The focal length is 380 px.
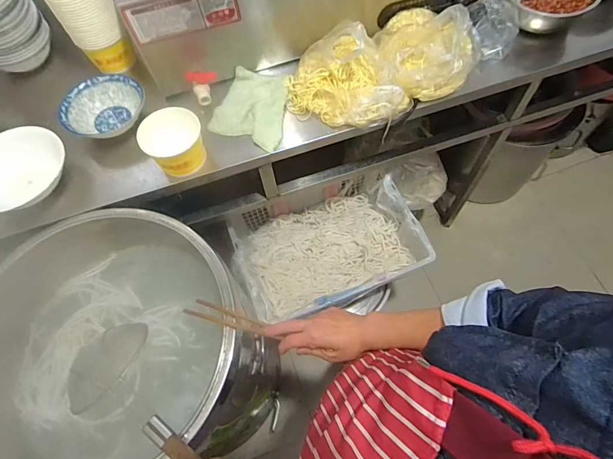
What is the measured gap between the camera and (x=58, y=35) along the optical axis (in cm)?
96.5

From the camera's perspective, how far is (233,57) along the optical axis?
88.6cm

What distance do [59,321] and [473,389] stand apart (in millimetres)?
845

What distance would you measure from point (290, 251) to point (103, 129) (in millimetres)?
539

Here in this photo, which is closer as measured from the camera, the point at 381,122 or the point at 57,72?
the point at 381,122

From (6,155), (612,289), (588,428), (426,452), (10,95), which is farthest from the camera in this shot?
(612,289)

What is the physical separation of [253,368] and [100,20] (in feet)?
2.663

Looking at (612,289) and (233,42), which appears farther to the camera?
(612,289)

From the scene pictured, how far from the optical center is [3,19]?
84.9 cm

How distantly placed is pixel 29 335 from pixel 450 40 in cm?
107.1

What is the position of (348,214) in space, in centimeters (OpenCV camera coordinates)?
(12.7, -4.7, 114.5)

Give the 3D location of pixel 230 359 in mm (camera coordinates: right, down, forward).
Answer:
(-123, 213, 619)

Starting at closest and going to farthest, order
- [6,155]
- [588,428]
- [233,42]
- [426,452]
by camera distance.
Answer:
[588,428], [426,452], [6,155], [233,42]

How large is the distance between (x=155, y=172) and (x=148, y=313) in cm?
29.9

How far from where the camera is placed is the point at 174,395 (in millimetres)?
718

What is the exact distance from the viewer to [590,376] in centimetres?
18.3

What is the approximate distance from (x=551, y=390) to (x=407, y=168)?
0.954m

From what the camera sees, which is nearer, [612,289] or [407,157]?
[407,157]

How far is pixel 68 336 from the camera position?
2.572 ft

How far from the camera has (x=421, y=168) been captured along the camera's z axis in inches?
43.21

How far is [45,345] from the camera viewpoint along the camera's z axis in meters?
0.773

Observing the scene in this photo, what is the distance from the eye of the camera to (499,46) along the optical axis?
0.892 m

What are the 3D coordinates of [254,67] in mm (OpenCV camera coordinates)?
(-122, -385, 903)
